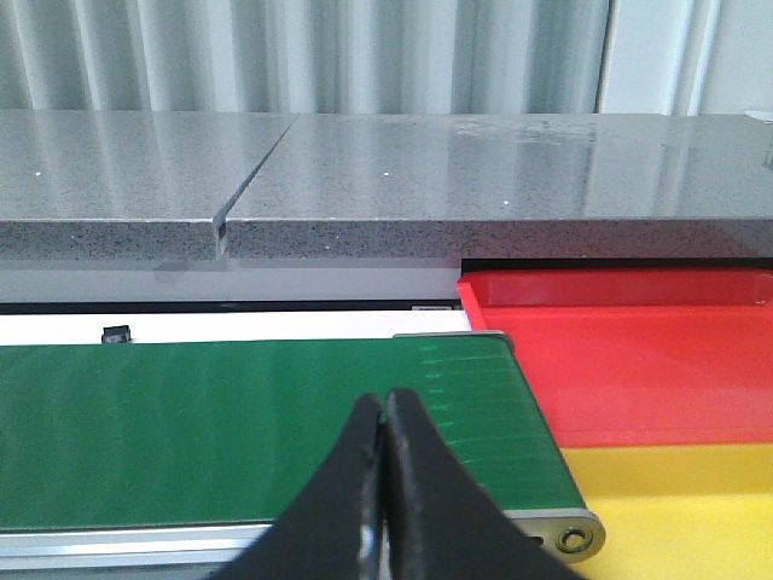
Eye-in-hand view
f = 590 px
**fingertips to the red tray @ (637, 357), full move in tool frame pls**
20.3 cm right, 16.4 cm down, 34.0 cm forward

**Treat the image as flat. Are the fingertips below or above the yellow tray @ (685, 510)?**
Above

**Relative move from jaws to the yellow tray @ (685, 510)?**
16.8 cm right, 17.5 cm down, 17.7 cm forward

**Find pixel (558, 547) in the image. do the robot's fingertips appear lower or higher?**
Higher

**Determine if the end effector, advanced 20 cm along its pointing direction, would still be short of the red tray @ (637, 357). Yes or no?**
Yes

